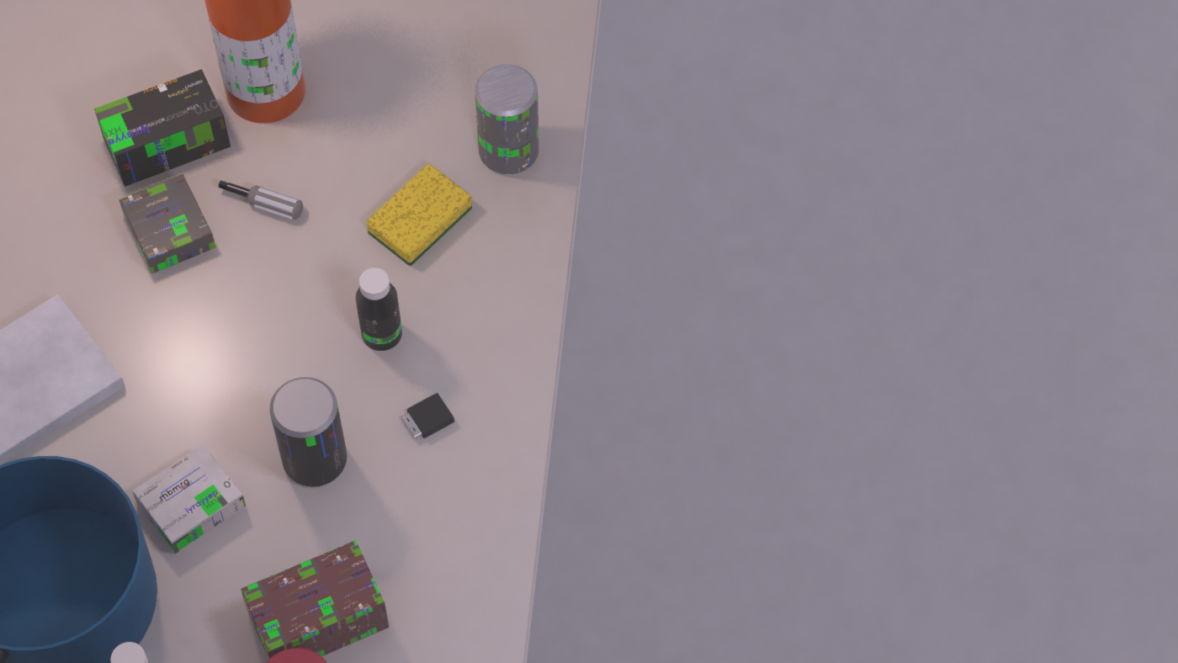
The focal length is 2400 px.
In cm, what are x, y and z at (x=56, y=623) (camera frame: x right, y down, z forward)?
(-52.2, 28.6, 235.3)

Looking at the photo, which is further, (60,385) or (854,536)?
(854,536)

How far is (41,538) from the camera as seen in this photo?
239.6 cm

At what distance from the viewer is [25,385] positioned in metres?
2.459

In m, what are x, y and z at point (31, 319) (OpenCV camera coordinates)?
(-0.580, -0.013, 2.496)

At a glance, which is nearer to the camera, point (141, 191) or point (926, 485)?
point (141, 191)

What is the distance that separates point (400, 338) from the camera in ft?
8.239

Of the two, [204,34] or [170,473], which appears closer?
[170,473]

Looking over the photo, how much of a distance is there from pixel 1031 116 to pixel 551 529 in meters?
1.015

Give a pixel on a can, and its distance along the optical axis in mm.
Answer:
(309, 432), 2324 mm

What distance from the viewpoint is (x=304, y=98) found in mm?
2654

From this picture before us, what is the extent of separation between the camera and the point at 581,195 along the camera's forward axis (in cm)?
364.1

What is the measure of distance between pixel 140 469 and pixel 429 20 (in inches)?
24.52

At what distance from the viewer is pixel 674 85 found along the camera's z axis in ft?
12.266

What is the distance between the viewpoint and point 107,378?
8.084 feet

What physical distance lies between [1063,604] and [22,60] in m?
1.598

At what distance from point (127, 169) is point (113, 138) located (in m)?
0.039

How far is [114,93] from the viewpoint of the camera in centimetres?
265.6
